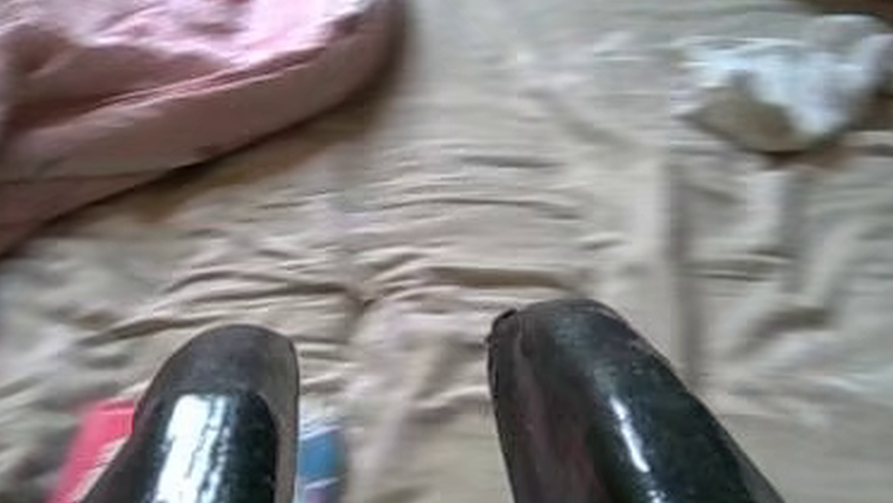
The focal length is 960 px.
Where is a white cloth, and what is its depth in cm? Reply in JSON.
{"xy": [776, 97], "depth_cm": 74.5}
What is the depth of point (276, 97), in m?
0.756
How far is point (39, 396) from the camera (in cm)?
56.1
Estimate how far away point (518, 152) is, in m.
0.747
